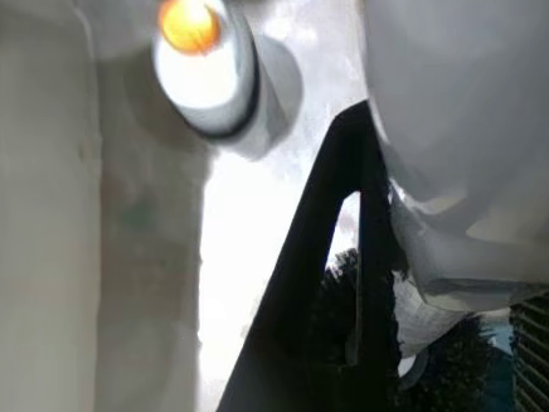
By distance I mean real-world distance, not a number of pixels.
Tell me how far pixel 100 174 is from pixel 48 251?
0.15m

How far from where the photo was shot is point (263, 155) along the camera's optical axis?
28.40 inches

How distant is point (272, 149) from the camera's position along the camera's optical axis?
723 mm

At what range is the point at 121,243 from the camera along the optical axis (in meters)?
0.72

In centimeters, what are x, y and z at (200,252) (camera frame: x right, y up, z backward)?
(-6.1, -3.9, -71.8)

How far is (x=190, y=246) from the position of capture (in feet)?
2.36

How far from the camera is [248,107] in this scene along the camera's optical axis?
0.54 metres

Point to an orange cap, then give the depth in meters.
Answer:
(189, 20), 0.451 meters

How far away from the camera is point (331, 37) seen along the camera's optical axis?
2.381 ft

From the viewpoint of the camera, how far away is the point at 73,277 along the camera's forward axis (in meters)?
0.66

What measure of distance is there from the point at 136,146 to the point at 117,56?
0.08 m

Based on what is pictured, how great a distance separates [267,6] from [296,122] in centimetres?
11.0

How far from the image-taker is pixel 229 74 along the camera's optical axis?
1.603 ft

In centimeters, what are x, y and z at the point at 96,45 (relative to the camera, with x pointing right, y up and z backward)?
(-15.7, 14.4, -74.1)
